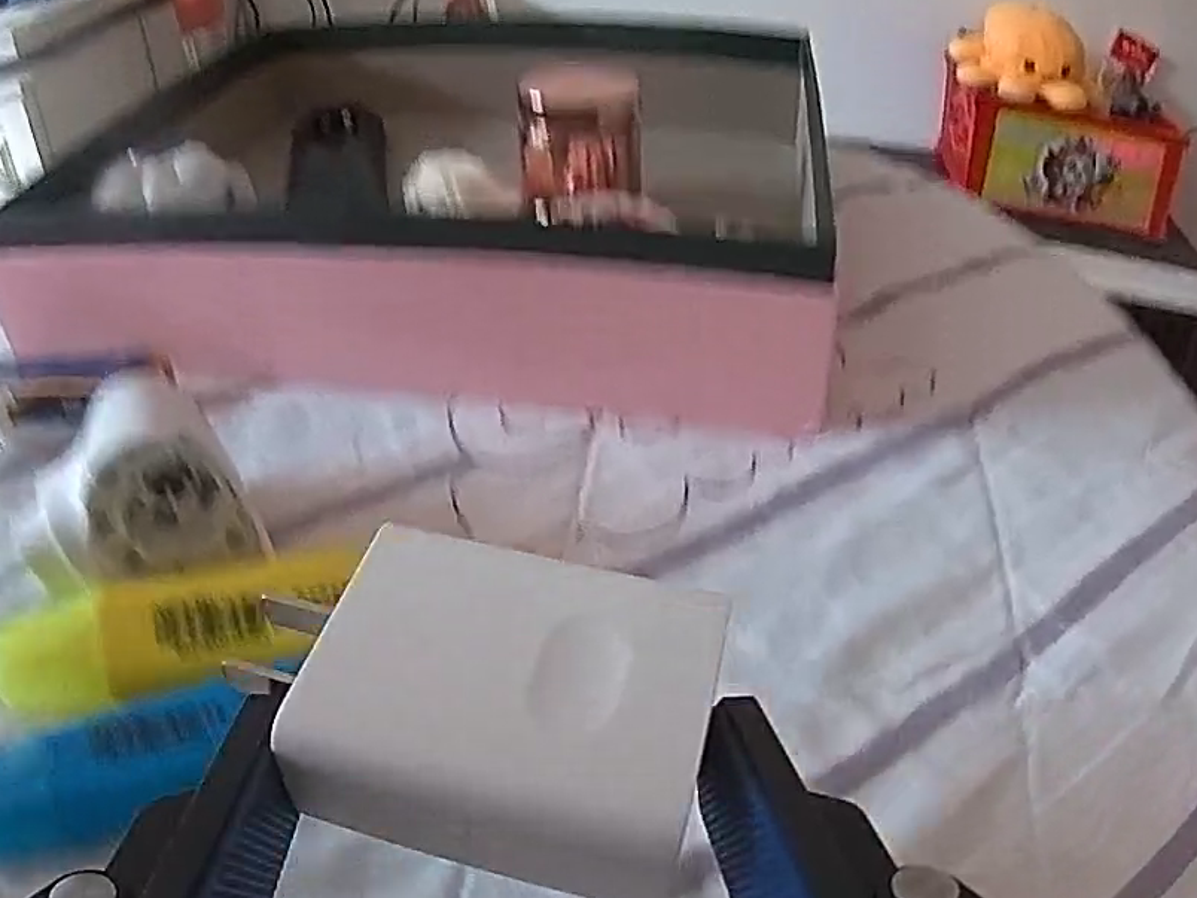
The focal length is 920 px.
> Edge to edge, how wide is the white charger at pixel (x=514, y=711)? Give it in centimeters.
I'd estimate 4.8 cm.
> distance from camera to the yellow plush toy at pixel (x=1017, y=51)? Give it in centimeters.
I'd say 91.3 cm.
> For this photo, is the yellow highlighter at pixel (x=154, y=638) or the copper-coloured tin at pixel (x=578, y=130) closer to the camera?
The yellow highlighter.
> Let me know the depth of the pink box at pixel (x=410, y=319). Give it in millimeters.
I'd estimate 252 mm.
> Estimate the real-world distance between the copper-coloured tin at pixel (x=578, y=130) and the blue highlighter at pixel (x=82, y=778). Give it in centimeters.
~25.9 cm
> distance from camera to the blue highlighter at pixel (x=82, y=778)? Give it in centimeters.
15.8 cm, roughly.
